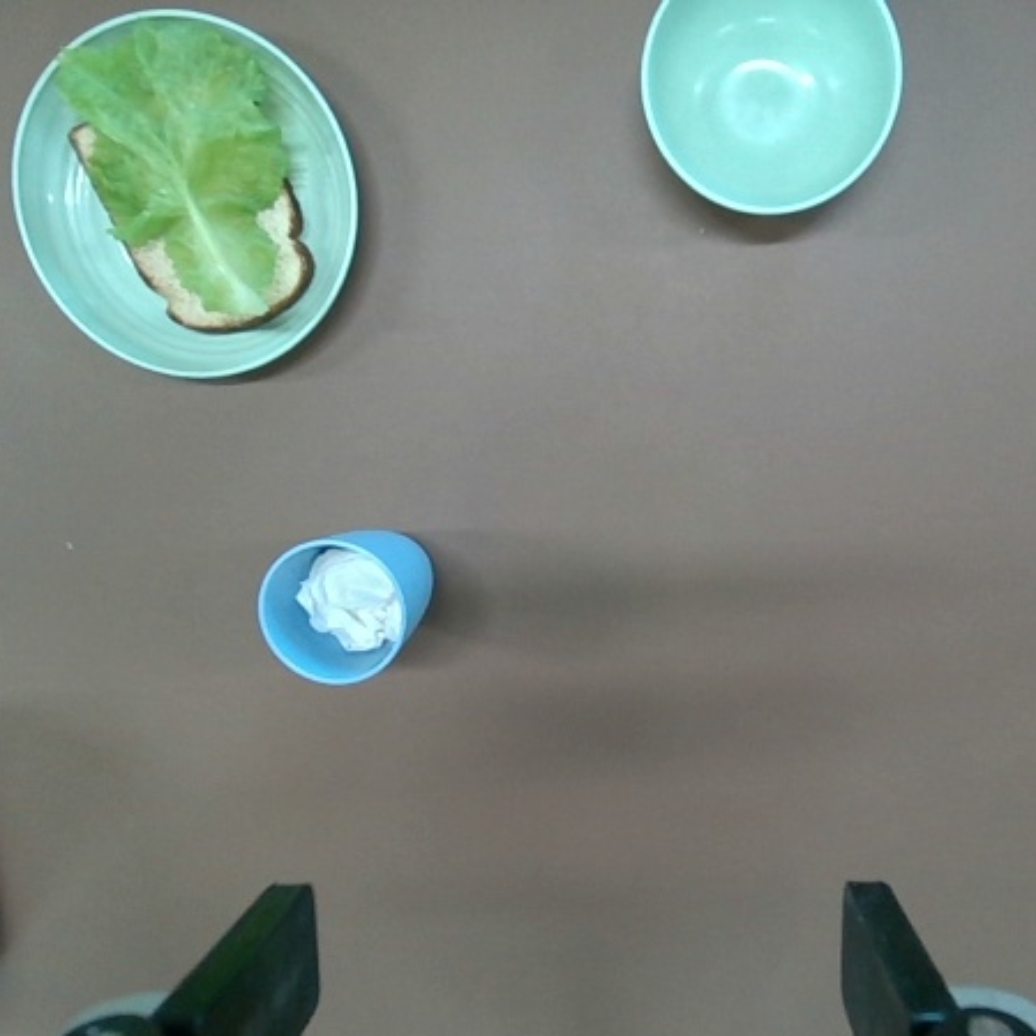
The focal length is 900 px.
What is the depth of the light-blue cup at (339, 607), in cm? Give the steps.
Physical size ≈ 8.8 cm
Edge pixels: (259, 607), (425, 607)
Size in the image = 425 − 259 = 166 px
Distance from the camera = focal length × physical size / size in the image = 900 × 8.8 / 166 = 47.7 cm
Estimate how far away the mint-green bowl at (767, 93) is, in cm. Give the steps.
Physical size ≈ 13.2 cm
Edge pixels: (644, 107), (896, 107)
Size in the image = 896 − 644 = 252 px
Distance from the camera = focal length × physical size / size in the image = 900 × 13.2 / 252 = 47.1 cm
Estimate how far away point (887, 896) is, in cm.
14.1
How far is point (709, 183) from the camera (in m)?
0.49
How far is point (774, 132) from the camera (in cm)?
50.2
